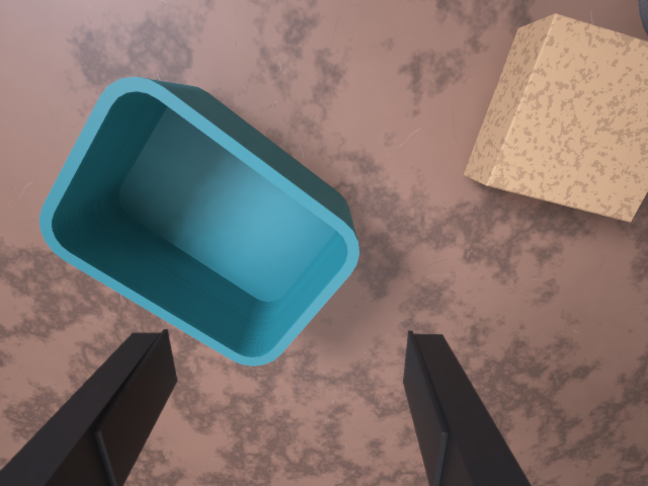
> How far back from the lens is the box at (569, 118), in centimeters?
Around 18.7 centimeters.
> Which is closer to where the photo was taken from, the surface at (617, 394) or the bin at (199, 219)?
Should be the bin at (199, 219).
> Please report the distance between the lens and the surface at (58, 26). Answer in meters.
About 0.204 meters from the camera.
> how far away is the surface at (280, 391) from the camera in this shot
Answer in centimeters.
Maybe 29.1 centimeters.
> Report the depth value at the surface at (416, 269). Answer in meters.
Estimated at 0.255 meters.
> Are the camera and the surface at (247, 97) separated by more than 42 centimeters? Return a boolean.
false
